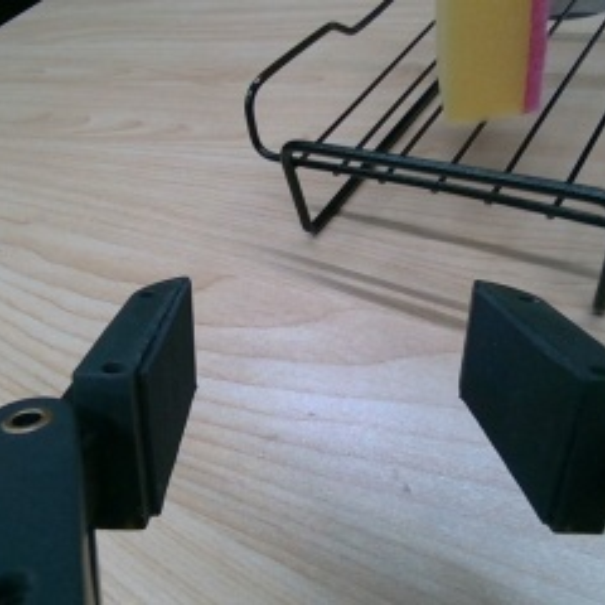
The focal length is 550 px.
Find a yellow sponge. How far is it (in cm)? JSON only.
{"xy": [490, 31], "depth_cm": 16.2}
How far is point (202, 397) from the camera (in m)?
0.181
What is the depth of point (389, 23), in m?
0.341
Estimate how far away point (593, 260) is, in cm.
17.8
